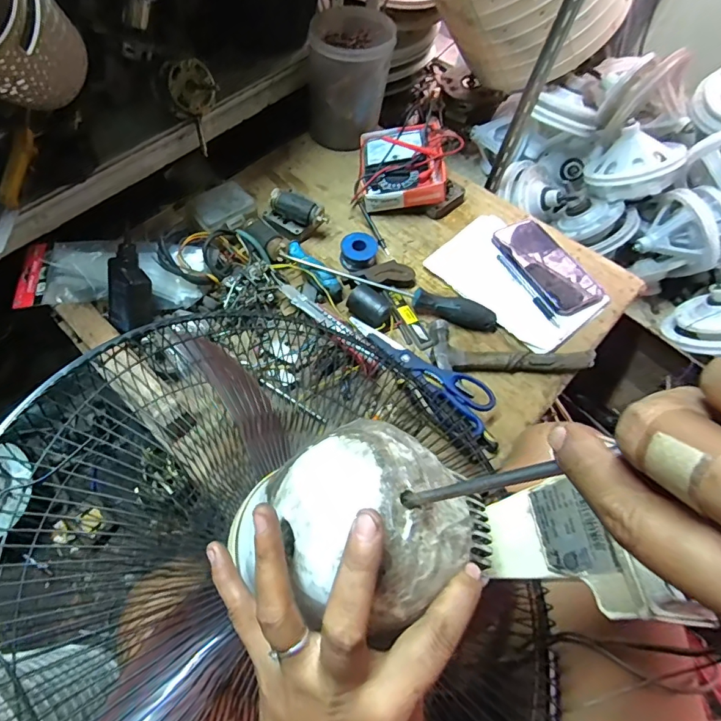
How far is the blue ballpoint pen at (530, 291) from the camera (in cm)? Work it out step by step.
Opposite edges: (498, 252), (559, 325)
Physical span across the view ≈ 13.6 cm
Span in pixels = √((559 - 498)² + (325 - 252)²) = 95 px
Focal length ≈ 460 px
Depth = focal length × physical span / span in pixels = 460 × 13.6 / 95 = 65.9 cm
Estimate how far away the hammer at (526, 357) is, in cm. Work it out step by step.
Opposite edges: (428, 332), (593, 365)
Physical span across the view ≈ 22.4 cm
Span in pixels = √((593 - 428)² + (365 - 332)²) = 168 px
Depth = focal length × physical span / span in pixels = 460 × 22.4 / 168 = 61.3 cm
